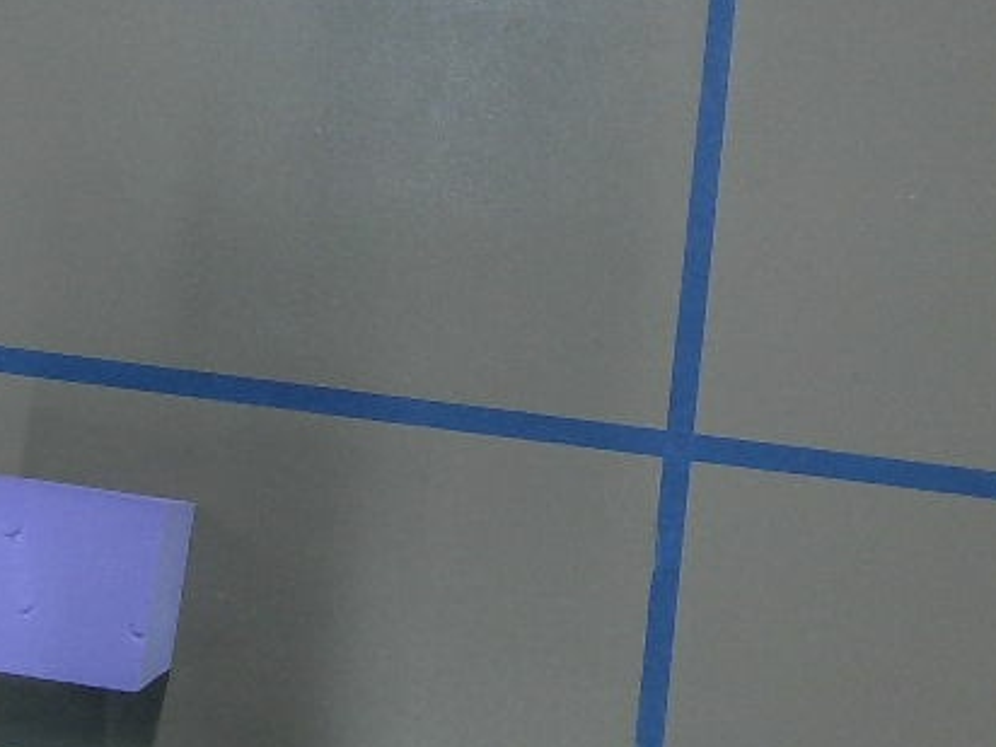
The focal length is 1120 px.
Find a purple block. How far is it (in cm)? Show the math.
Location: (73, 576)
Edges: (57, 678), (85, 489)
Size in the image = √((85 - 57)² + (678 - 489)²) = 191 px
Real size ≈ 5.9 cm
Depth = focal length · real size / size in the image = 1120 · 5.9 / 191 = 34.6 cm
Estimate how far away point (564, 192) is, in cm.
42.3
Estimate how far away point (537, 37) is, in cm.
43.1
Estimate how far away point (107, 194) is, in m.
0.429
